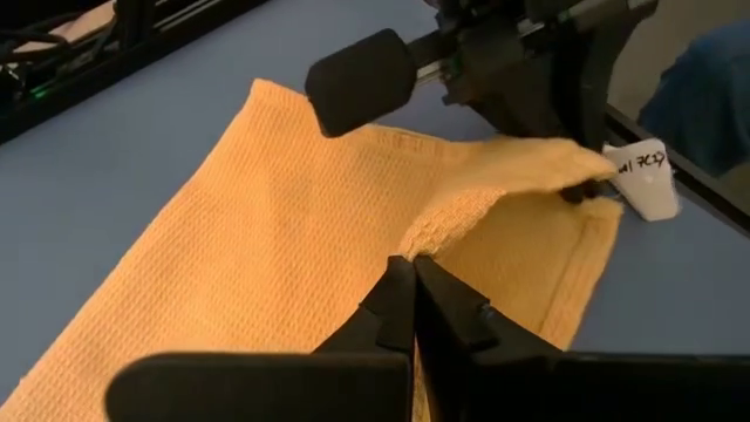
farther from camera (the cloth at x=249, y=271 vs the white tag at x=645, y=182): the cloth
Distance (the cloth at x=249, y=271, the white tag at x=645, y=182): 0.197 m
